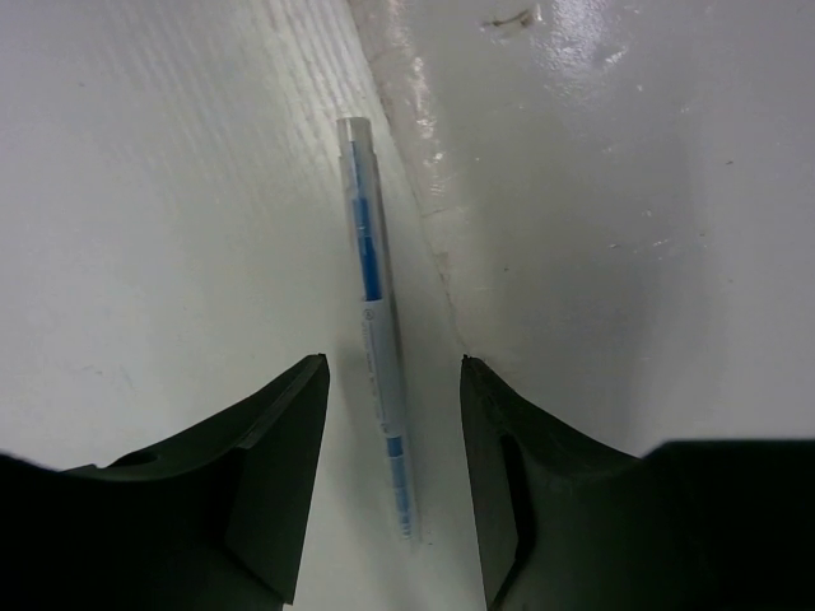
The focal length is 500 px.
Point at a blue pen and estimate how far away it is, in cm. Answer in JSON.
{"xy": [358, 159], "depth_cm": 14.7}
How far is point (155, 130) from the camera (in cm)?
14.8
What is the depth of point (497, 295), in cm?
15.5
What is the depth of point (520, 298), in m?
0.15
